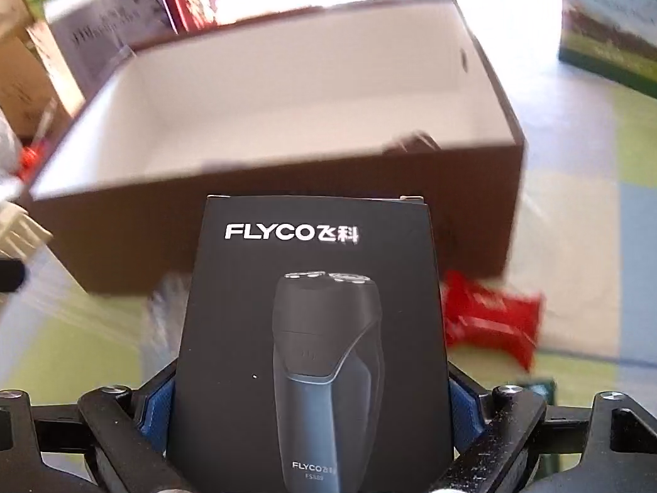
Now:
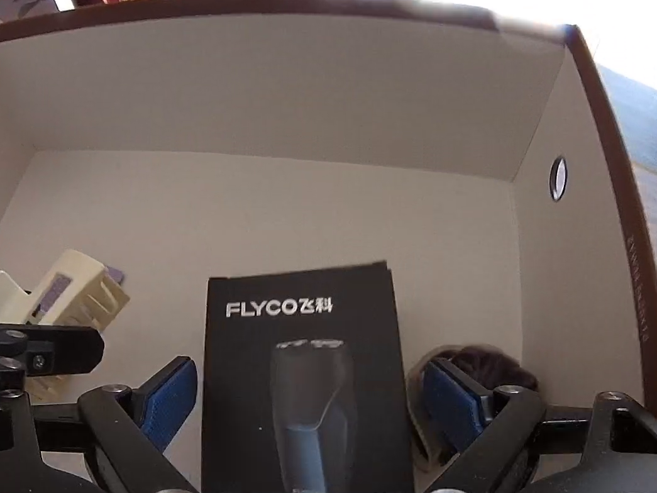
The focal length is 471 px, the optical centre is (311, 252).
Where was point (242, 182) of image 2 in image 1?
[305, 116]
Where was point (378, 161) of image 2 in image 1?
[379, 94]
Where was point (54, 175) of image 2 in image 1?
[184, 134]
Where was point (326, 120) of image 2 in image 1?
[346, 72]
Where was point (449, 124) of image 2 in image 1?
[409, 60]
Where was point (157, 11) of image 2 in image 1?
[255, 21]
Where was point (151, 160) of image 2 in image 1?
[248, 116]
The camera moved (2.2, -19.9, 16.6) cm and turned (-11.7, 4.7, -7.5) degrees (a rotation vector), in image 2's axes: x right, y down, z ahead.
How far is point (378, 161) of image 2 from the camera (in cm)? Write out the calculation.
Same point in image 1: (379, 94)
Lens distortion: too large to triangulate
Depth ≈ 27.1 cm
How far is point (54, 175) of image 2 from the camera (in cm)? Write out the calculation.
Same point in image 1: (184, 134)
Lens distortion: too large to triangulate
Depth ≈ 29.2 cm
